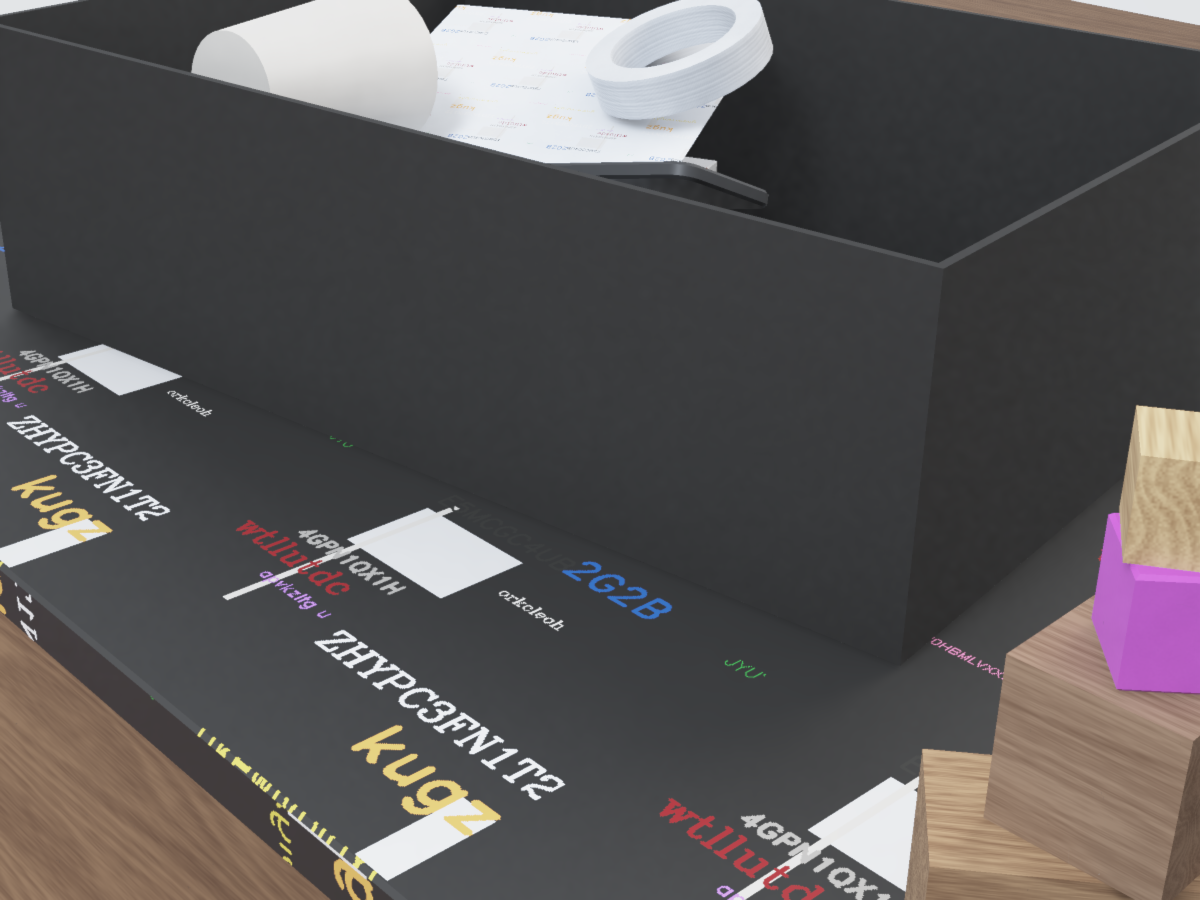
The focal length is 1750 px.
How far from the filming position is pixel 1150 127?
3.202 ft

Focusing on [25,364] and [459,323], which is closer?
[459,323]

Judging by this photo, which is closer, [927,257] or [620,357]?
[620,357]

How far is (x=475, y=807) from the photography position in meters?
0.622

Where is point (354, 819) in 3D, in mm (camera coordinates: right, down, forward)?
(-86, 130, 615)

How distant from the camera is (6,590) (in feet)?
2.530

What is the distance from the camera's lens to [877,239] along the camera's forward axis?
3.650ft

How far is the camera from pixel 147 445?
0.879m

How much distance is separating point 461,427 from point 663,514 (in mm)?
119

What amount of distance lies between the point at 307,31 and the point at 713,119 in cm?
33.1

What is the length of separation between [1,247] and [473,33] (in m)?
0.336

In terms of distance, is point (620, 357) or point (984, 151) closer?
point (620, 357)

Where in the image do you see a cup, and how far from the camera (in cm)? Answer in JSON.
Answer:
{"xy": [333, 58], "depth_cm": 92.5}

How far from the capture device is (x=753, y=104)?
44.76 inches

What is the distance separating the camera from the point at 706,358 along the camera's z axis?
716mm

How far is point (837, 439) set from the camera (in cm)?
68.8

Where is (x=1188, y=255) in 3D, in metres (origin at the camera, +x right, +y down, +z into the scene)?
(0.284, -0.094, 0.844)

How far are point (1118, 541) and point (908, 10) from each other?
0.638 meters
